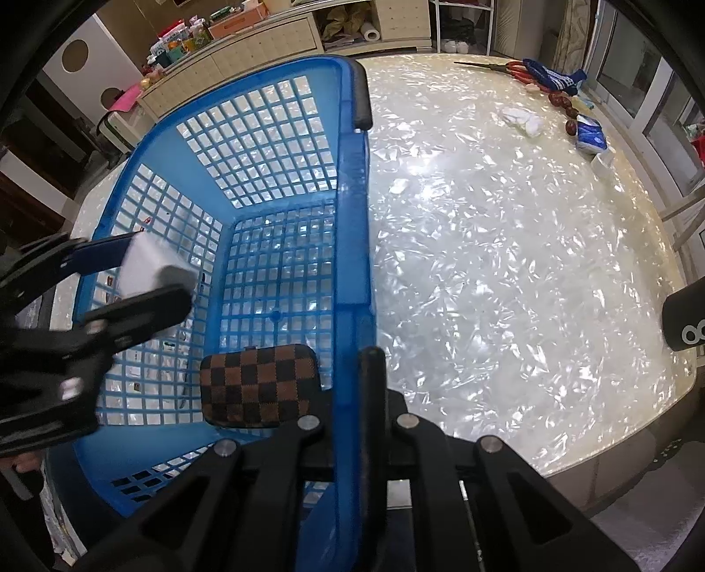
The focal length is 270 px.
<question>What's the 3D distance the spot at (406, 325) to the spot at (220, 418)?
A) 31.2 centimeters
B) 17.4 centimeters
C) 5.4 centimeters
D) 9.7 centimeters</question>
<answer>B</answer>
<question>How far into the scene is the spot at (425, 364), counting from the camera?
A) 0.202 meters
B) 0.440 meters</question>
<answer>A</answer>
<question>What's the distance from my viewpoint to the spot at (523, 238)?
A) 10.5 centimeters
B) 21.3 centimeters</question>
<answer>B</answer>
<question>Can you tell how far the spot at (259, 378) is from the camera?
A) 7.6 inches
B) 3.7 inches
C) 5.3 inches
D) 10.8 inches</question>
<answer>A</answer>
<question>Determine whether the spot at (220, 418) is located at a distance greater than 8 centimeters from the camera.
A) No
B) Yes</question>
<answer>B</answer>
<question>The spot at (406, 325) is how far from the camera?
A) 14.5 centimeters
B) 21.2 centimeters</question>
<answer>B</answer>
